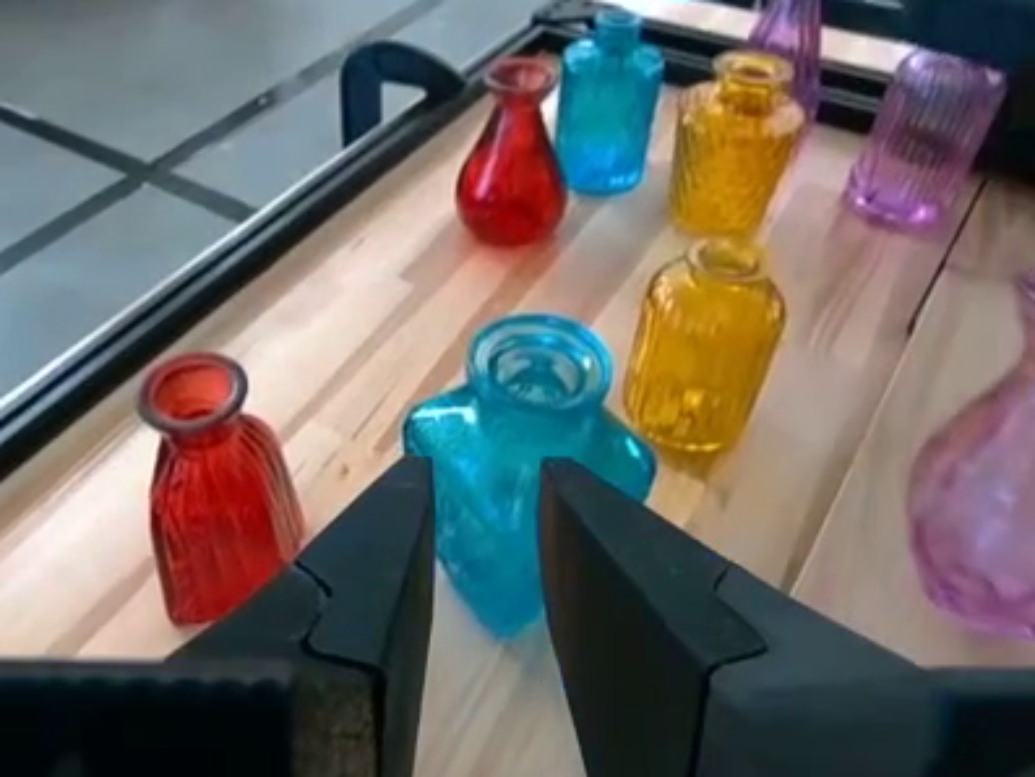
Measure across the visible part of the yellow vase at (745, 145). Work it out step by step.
True size: about 6.7 cm
Endpoints: (676, 137), (792, 151)
Apparent size = sqrt((792 - 676)^2 + (151 - 137)^2) = 117 px
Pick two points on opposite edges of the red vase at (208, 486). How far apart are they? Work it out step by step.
True size: about 5.1 cm
Endpoints: (150, 493), (290, 478)
Apparent size = sqrt((290 - 150)^2 + (493 - 478)^2) = 141 px
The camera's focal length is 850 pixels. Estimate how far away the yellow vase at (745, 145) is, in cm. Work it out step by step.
Distance from the camera = focal length * true size / apparent size = 850 * 6.7 / 117 = 48.7 cm
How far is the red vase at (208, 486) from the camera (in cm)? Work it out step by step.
Distance from the camera = focal length * true size / apparent size = 850 * 5.1 / 141 = 30.7 cm
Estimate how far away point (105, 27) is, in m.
2.870
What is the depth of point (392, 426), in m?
0.417
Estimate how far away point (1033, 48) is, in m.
0.185
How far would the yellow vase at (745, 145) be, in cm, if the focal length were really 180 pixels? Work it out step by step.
Distance from the camera = focal length * true size / apparent size = 180 * 6.7 / 117 = 10.3 cm
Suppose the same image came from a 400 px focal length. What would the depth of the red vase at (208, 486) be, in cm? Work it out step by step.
Distance from the camera = focal length * true size / apparent size = 400 * 5.1 / 141 = 14.5 cm
